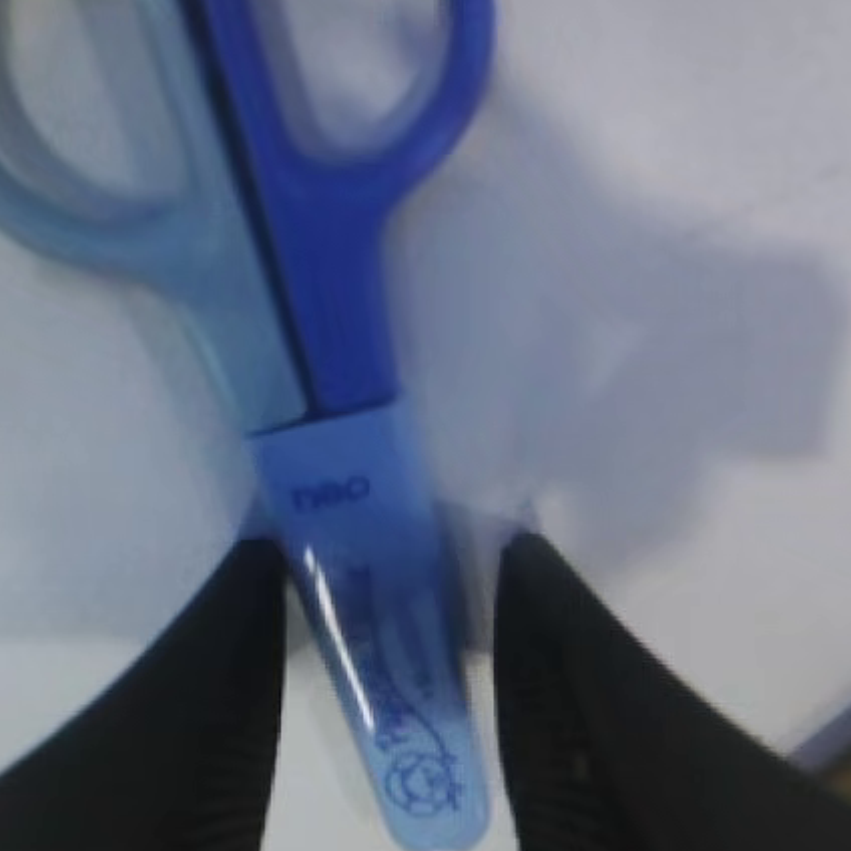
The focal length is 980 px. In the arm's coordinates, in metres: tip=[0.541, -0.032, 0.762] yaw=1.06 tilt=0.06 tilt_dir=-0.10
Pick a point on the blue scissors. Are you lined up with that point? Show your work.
Blue scissors: at (273, 273)
Going straight down, the gripper lands at: (389, 606)
Offset right in the image ≈ -0.012 m
Offset up in the image ≈ 0.045 m
Image right, in the arm's axes = (cos(yaw), sin(yaw)) = (cos(1.06), sin(1.06)) = (0.489, 0.872)
Image up, in the arm's axes = (-sin(yaw), cos(yaw)) = (-0.872, 0.489)
Move = offset right × image right + offset up × image up = -0.012 × (0.489, 0.872) + 0.045 × (-0.872, 0.489) = (-0.045, 0.012) m
New position = tip + move = (0.541, -0.032) + (-0.045, 0.012) = (0.496, -0.020) m
Distance to move = √((-0.045)² + 0.012²) = 0.047 m
Lined up (within 0.02 m)? 0.047 ≥ 0.02, so no
